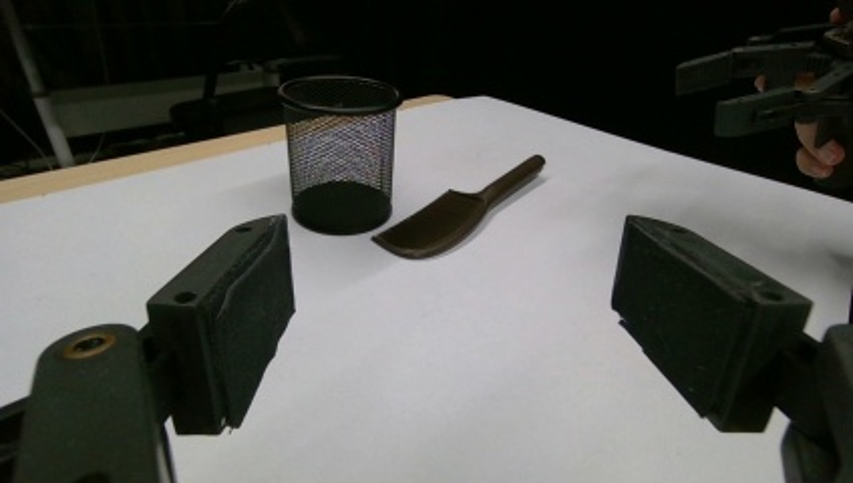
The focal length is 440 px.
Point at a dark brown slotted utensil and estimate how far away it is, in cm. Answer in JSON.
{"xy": [431, 232], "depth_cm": 34.3}
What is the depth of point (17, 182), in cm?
40.3
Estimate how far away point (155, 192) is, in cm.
37.0
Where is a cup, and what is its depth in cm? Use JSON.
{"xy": [332, 180], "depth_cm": 31.2}
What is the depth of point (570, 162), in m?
0.509
